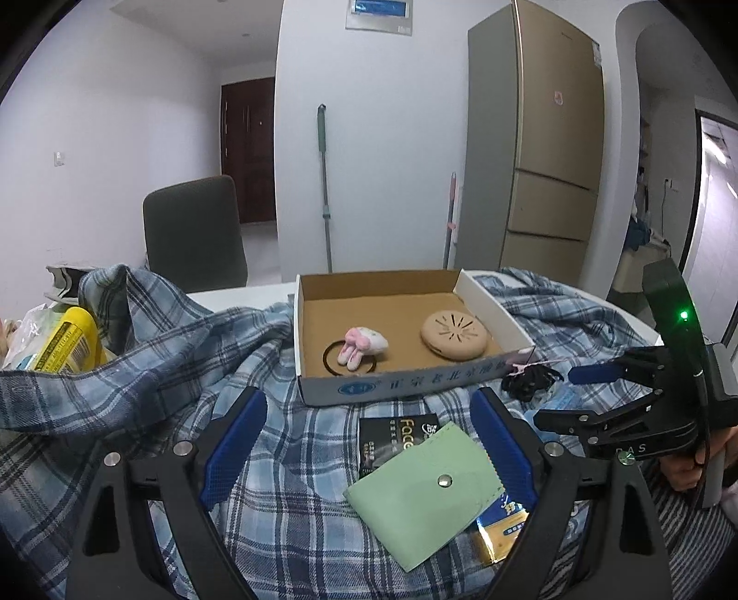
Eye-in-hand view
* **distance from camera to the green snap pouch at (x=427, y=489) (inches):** 6.1
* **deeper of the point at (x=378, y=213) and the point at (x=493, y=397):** point at (x=378, y=213)
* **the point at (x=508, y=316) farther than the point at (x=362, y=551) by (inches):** 7.1
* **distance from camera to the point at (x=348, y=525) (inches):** 5.7
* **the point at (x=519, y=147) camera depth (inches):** 32.0
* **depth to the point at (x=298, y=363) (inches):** 9.0
